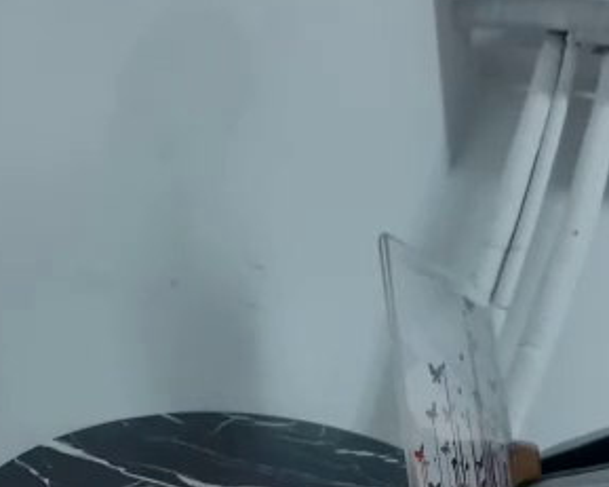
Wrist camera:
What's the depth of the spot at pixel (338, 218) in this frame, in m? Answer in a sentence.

The range from the camera to the spot at pixel (338, 218) is 0.765 meters.

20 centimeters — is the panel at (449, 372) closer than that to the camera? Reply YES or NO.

YES

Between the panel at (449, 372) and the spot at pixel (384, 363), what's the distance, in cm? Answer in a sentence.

The vector from the panel at (449, 372) to the spot at pixel (384, 363) has a length of 97.3 centimeters.

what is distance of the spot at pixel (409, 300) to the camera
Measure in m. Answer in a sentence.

The distance between the lens and the spot at pixel (409, 300) is 0.104 meters.

